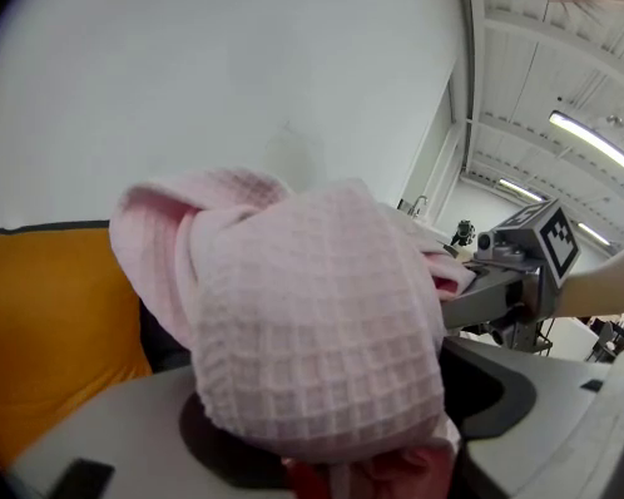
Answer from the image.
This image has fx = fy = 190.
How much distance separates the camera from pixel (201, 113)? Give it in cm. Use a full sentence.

The camera sees pixel (201, 113) at a depth of 34.3 cm.

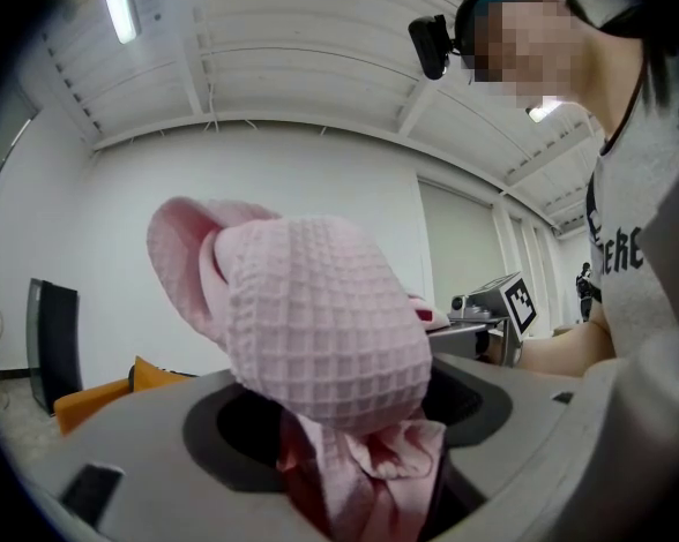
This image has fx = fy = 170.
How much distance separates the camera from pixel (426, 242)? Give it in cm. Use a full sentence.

The camera sees pixel (426, 242) at a depth of 134.4 cm.

